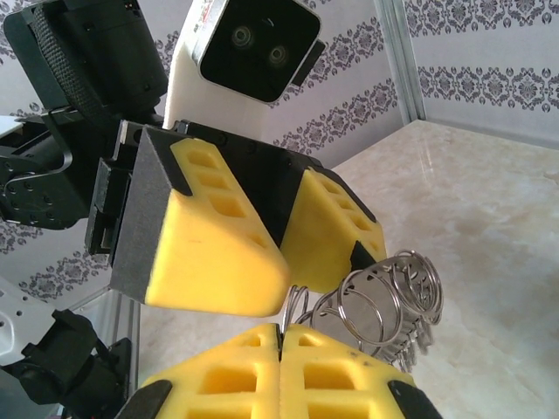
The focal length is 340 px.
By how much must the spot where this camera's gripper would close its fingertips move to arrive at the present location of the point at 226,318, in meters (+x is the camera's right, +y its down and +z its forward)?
(-0.080, 0.122, 0.420)

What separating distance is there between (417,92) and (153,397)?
0.86 m

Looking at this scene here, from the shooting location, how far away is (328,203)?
0.14 meters

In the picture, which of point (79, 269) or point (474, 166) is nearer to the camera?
point (474, 166)

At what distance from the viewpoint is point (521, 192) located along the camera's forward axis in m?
0.47

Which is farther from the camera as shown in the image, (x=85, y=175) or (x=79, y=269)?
(x=79, y=269)

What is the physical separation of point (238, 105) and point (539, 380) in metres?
0.34

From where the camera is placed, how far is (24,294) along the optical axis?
1.307ft

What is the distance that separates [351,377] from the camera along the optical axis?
0.227 ft

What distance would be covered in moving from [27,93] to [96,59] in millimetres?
537

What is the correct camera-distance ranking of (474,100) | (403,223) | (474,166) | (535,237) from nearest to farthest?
(535,237), (403,223), (474,166), (474,100)

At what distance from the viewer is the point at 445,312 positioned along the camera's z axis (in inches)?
14.90

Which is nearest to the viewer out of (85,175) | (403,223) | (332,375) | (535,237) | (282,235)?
(332,375)

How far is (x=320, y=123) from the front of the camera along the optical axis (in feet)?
2.53

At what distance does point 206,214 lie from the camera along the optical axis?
9.0 centimetres

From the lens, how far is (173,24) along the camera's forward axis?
0.60 meters

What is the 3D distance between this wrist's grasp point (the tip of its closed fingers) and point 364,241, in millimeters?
56

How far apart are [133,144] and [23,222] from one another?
0.489ft

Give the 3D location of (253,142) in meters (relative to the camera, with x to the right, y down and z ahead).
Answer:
(-0.012, -0.033, 0.159)

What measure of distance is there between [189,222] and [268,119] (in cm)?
67.0

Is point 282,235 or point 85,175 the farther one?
point 85,175

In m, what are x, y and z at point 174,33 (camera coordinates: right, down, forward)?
(-0.189, -0.321, 0.609)

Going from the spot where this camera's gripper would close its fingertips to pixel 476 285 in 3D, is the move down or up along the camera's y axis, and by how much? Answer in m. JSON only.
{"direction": "down", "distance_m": 0.047}

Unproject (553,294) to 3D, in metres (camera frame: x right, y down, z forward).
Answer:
(0.278, 0.083, 0.345)

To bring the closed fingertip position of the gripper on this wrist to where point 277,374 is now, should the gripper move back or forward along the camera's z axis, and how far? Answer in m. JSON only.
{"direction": "back", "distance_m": 0.027}

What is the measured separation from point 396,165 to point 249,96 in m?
0.57

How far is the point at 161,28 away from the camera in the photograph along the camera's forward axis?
59.9 centimetres
